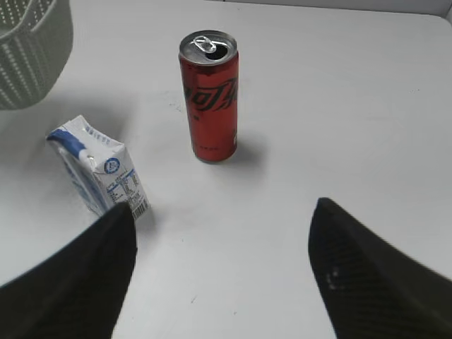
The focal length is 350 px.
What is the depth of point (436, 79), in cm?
49.1
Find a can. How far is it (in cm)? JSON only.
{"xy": [207, 52], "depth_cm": 30.3}
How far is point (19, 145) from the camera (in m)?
0.43
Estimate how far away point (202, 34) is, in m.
0.32
